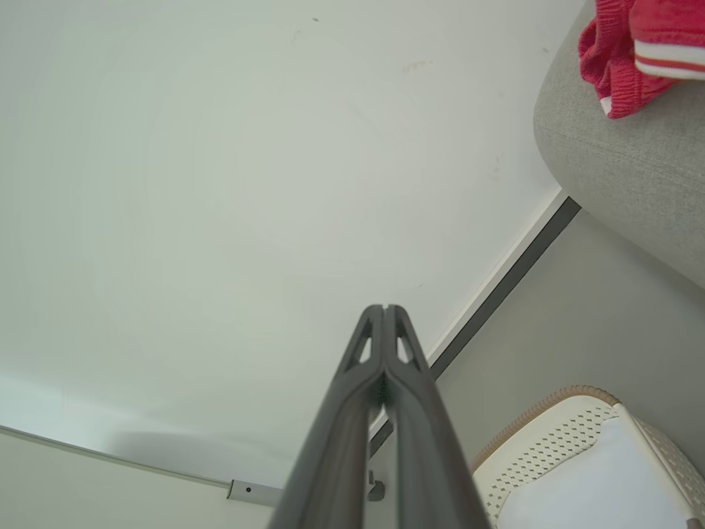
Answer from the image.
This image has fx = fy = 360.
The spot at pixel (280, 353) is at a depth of eighty-eight centimetres.
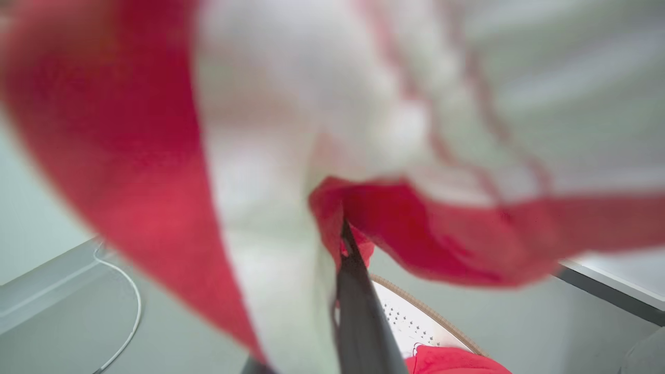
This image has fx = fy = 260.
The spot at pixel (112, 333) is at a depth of fifty-four centimetres.
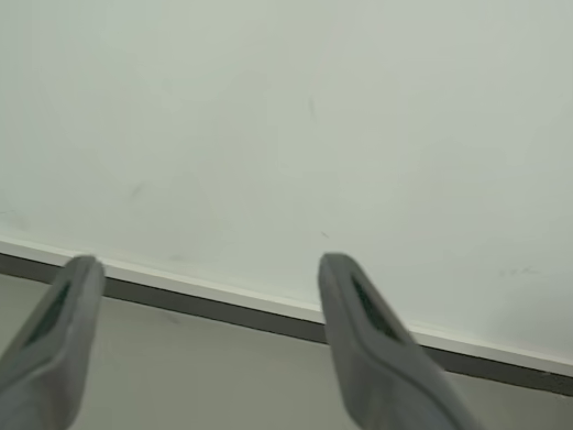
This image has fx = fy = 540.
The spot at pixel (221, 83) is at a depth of sixty-seven centimetres.
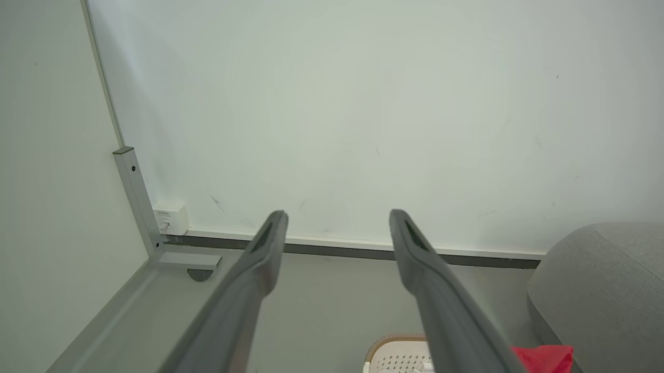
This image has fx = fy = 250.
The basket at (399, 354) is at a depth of forty-seven centimetres.
